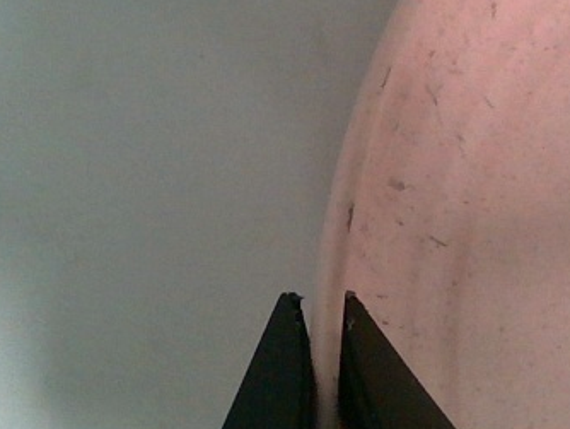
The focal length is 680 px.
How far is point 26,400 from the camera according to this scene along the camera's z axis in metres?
0.112

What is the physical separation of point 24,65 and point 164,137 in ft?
0.085

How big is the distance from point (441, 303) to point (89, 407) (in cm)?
6.3

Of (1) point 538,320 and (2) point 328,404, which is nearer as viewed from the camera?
(2) point 328,404

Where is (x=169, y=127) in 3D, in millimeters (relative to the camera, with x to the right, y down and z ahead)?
(-20, -15, 115)

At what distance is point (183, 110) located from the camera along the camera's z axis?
0.116 m

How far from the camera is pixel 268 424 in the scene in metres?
0.075

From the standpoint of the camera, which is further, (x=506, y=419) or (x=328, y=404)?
(x=506, y=419)

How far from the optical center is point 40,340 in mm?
112

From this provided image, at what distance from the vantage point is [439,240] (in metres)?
0.125

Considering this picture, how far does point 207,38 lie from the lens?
116mm

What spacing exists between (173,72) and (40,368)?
54 mm

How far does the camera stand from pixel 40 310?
11.2 cm

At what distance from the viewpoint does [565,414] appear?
13.3 centimetres

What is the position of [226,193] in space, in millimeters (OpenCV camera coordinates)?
(-10, -4, 117)

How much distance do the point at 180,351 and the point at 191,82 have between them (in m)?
0.046

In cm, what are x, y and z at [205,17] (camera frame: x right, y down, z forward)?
(-1.4, -3.4, 11.6)

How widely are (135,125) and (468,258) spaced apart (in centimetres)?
6.4

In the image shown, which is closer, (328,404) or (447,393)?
(328,404)

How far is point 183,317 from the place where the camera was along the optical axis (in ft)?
0.383
